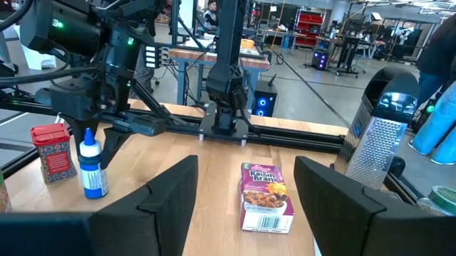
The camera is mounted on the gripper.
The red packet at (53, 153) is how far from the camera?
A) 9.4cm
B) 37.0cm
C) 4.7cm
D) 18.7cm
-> B
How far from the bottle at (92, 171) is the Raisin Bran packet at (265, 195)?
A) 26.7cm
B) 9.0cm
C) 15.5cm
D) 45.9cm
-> A
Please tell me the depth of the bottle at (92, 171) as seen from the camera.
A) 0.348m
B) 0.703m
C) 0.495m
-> A
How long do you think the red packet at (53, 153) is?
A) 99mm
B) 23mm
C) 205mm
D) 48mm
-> A
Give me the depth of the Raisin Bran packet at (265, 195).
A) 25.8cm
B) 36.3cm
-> B
